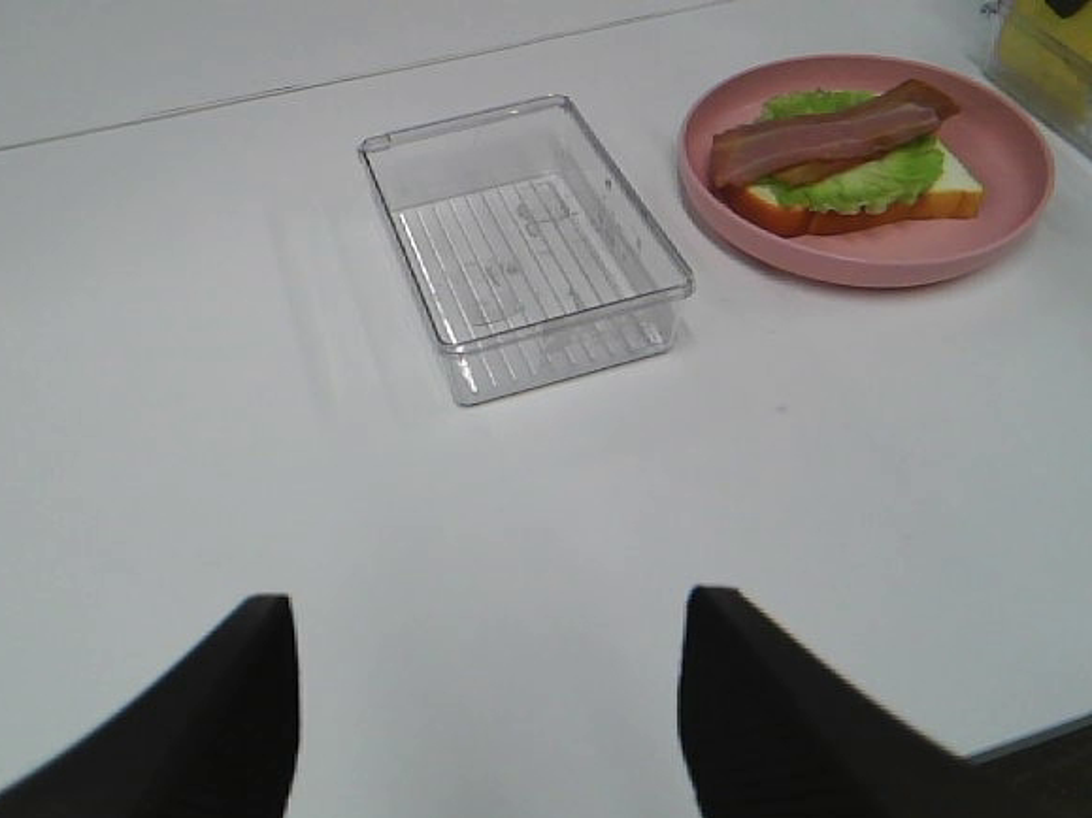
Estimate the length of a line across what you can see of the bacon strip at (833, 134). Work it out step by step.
Actual span ≈ 14.8 cm
Endpoints: (710, 168), (954, 102)
Span in the image = sqrt((954 - 710)^2 + (168 - 102)^2) = 253 px
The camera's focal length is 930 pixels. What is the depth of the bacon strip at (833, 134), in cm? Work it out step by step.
Distance = focal length * actual span / span in the image = 930 * 14.8 / 253 = 54.4 cm
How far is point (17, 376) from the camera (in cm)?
50.8
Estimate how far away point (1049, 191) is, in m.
0.515
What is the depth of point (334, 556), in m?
0.420
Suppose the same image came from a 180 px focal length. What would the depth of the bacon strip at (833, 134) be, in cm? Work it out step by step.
Distance = focal length * actual span / span in the image = 180 * 14.8 / 253 = 10.5 cm
